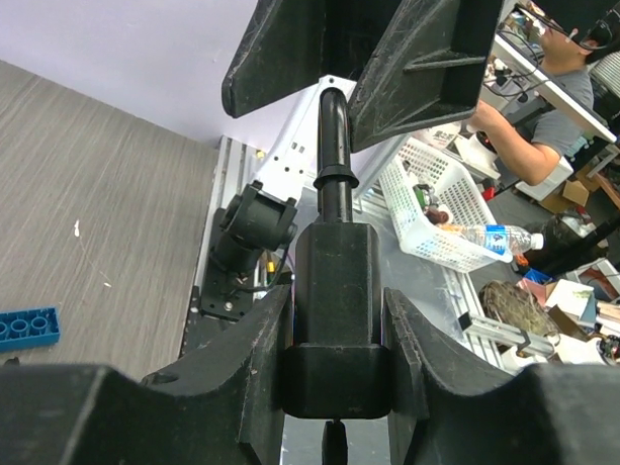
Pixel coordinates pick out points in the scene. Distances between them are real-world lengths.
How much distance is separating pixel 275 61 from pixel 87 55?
0.680 meters

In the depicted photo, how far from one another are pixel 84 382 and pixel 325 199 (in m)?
0.095

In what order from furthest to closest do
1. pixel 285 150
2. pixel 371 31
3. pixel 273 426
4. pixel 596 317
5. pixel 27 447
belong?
pixel 596 317 → pixel 285 150 → pixel 371 31 → pixel 273 426 → pixel 27 447

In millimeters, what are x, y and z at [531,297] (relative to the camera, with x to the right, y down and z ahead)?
(702, 207, 1330)

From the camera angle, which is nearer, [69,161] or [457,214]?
[69,161]

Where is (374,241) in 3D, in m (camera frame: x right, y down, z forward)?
(0.018, 0.002, 0.119)

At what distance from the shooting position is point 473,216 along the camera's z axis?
0.993 m

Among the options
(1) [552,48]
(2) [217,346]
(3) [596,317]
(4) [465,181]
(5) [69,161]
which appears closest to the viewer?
(2) [217,346]

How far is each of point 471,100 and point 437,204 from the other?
910 millimetres

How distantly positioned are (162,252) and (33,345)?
19.5 cm

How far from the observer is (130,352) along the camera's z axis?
490 millimetres

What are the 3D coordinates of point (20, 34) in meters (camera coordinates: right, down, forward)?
(-0.443, -0.304, 0.704)

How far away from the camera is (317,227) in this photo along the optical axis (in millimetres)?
120

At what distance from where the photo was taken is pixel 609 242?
3192 millimetres

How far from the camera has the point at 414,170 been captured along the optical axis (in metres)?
1.097

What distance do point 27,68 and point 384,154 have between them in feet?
2.045

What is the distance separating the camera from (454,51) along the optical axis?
0.184 metres

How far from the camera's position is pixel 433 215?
0.985m

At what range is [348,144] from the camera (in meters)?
0.142

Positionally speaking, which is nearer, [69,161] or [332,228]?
[332,228]

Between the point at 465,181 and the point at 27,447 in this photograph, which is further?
the point at 465,181

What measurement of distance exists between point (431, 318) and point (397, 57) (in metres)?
0.710

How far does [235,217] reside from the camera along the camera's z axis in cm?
53.9
